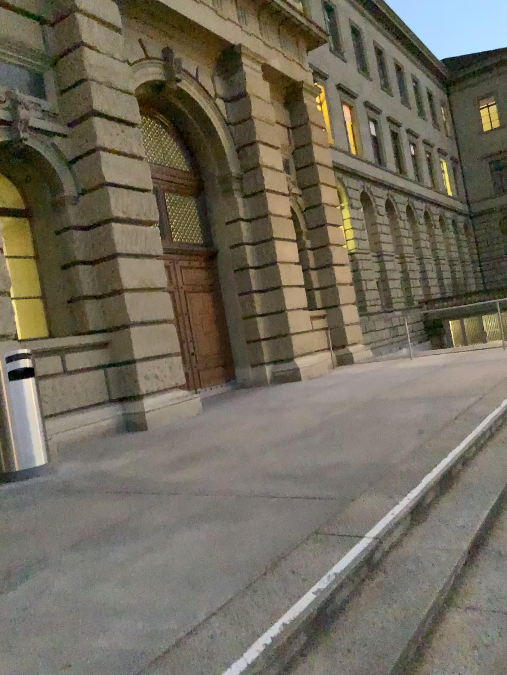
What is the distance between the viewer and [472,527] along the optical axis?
2.94m

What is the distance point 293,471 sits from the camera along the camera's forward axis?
4.04m

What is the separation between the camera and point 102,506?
12.9ft

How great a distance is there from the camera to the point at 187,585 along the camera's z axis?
2.41m

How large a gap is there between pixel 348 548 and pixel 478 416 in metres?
2.67

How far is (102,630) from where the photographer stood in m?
2.14

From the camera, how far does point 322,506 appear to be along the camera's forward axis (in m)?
3.19

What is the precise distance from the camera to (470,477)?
370cm

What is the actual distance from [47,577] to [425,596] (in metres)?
1.77

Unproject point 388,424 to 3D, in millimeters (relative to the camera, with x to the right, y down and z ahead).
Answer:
(1186, 825, 4906)

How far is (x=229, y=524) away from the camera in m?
3.13

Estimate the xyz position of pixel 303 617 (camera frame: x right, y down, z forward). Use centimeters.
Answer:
(19, 105, 205)

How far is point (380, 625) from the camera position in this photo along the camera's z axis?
2.13m

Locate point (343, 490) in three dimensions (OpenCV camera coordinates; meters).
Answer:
(0.55, 0.97, 3.41)
